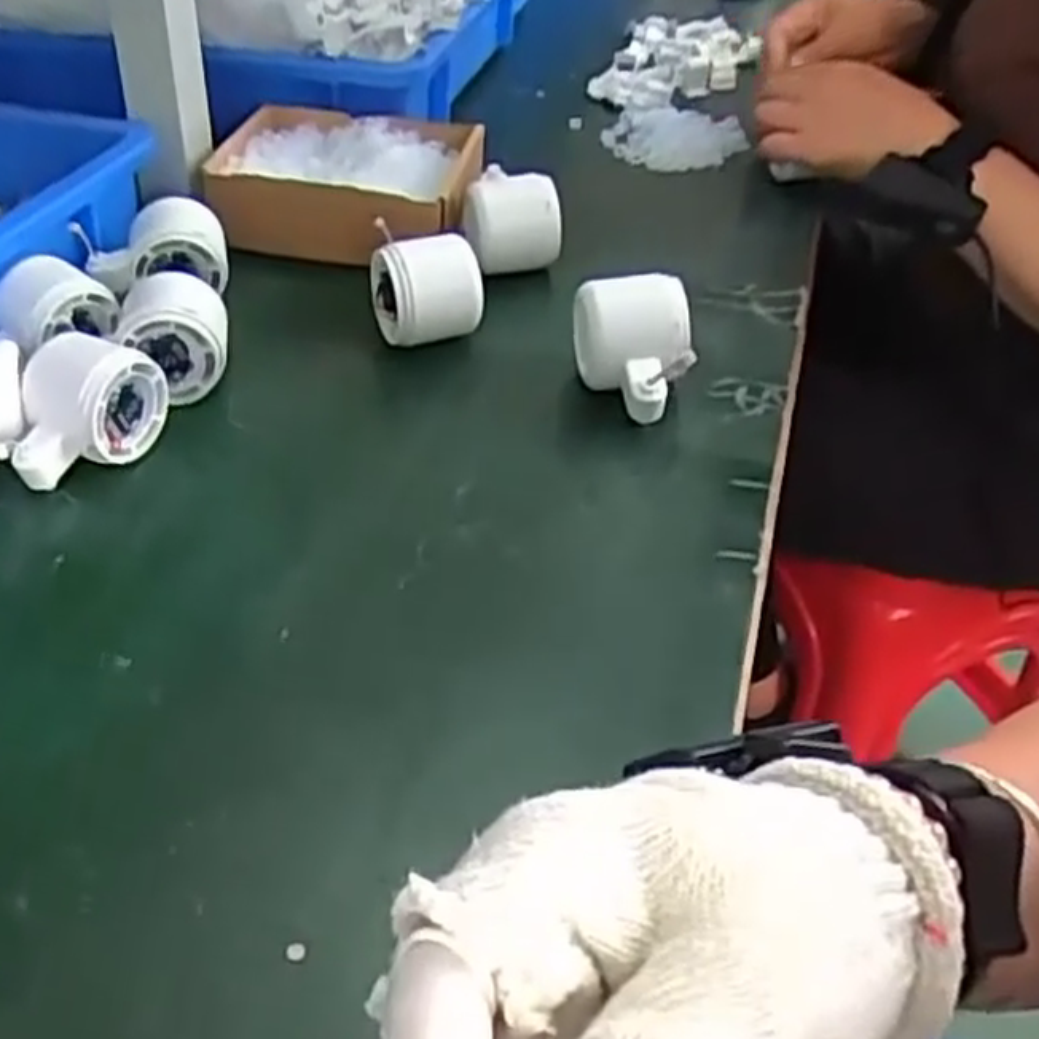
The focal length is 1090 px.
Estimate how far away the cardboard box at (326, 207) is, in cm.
77.6
